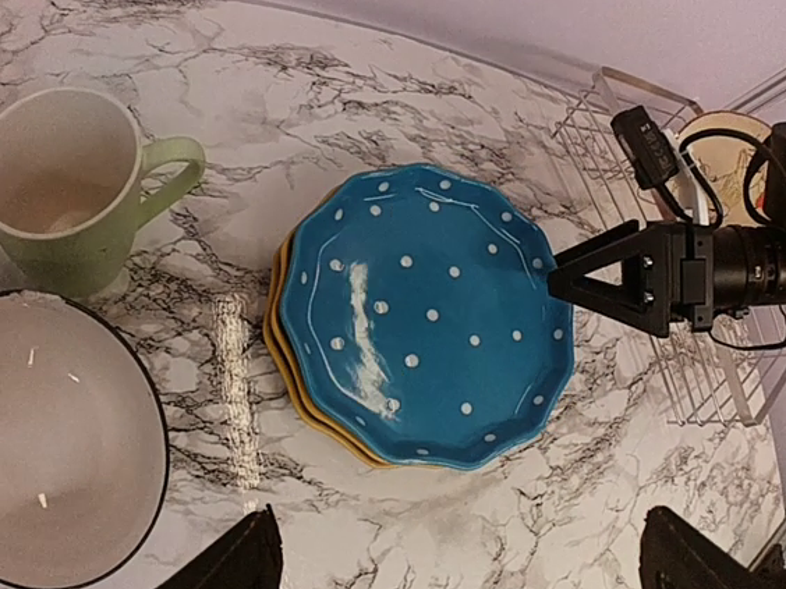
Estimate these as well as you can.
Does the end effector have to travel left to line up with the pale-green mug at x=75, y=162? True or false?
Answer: True.
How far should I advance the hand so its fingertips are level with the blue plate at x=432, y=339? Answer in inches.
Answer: Along the gripper's pointing direction, the blue plate at x=432, y=339 lies ahead of the fingertips by 7.5 inches.
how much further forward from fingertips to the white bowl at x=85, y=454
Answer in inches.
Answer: The forward offset of the white bowl at x=85, y=454 from the gripper's fingertips along the gripper's pointing direction is 2.9 inches.
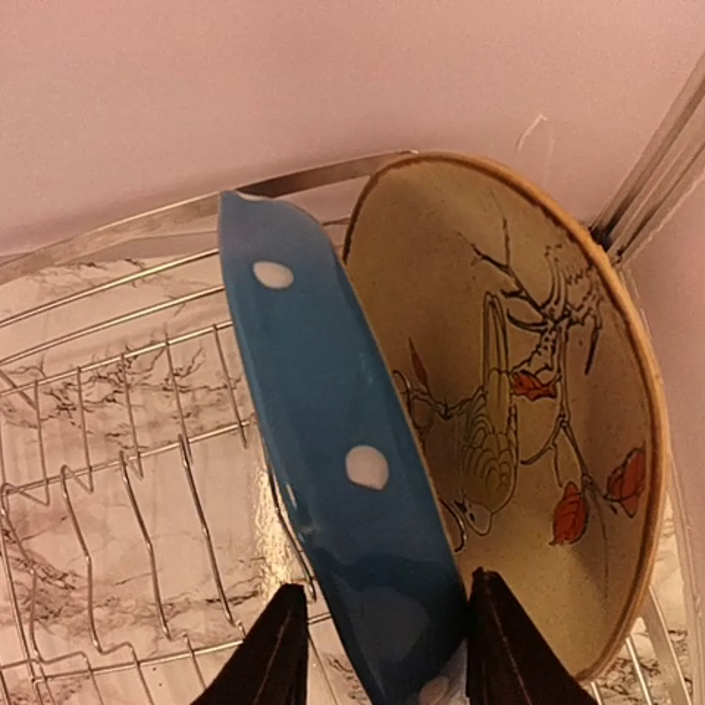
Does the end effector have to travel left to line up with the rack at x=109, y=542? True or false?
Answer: True.
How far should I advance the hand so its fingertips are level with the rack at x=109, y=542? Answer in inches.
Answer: Along the gripper's pointing direction, the rack at x=109, y=542 lies ahead of the fingertips by 4.6 inches.
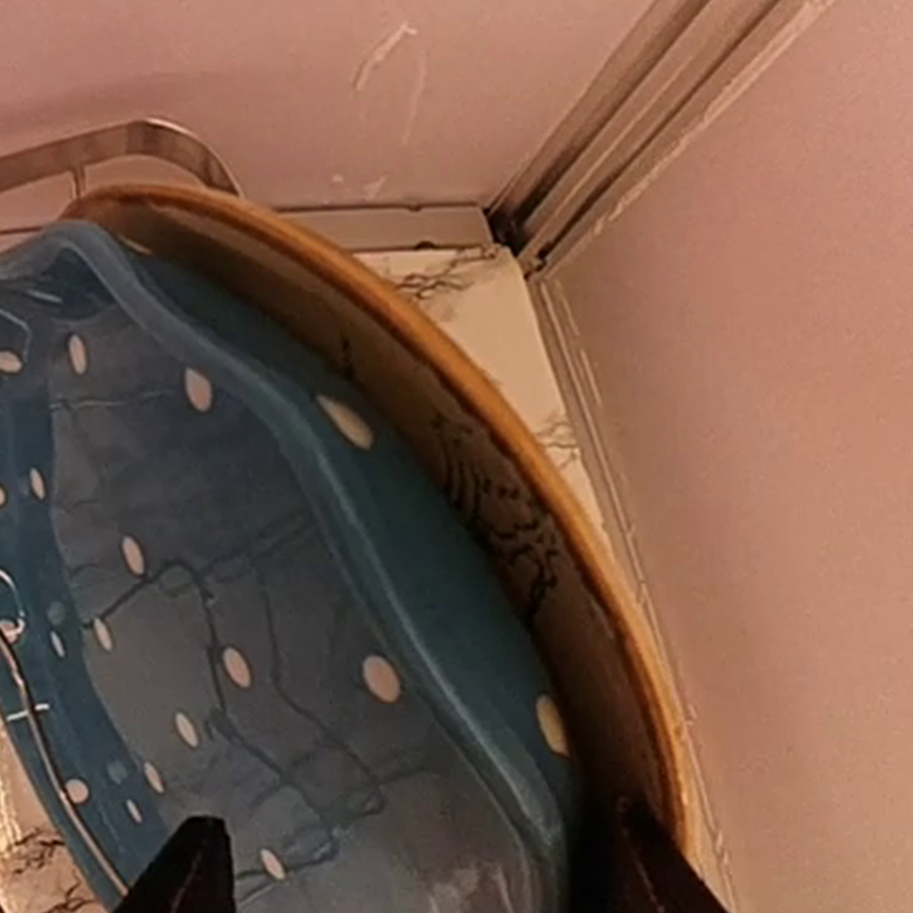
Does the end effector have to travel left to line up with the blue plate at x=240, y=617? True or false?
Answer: True.
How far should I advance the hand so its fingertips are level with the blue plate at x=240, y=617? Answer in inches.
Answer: Along the gripper's pointing direction, the blue plate at x=240, y=617 lies ahead of the fingertips by 1.6 inches.
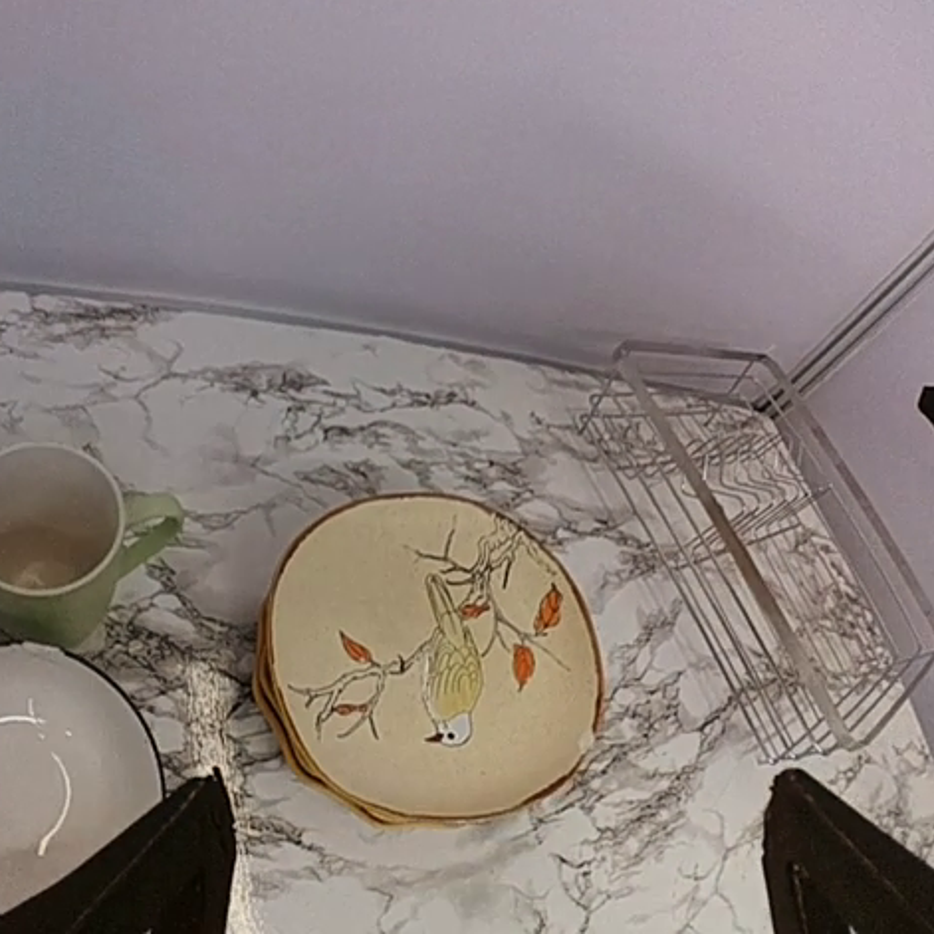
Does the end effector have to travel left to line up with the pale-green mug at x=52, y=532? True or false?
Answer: True.
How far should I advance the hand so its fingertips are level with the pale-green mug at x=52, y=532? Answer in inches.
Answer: Along the gripper's pointing direction, the pale-green mug at x=52, y=532 lies ahead of the fingertips by 8.1 inches.
